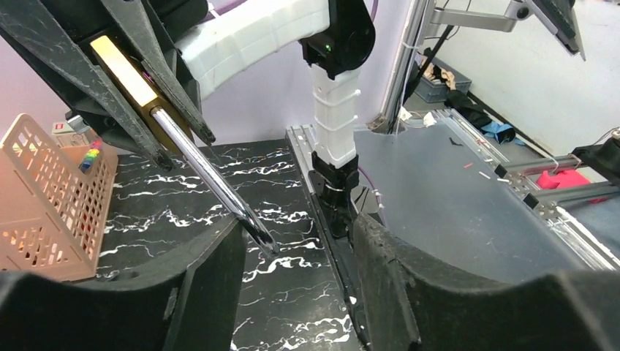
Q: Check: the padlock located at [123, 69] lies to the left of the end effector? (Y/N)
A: Y
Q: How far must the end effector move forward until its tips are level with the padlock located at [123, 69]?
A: ~4.4 centimeters
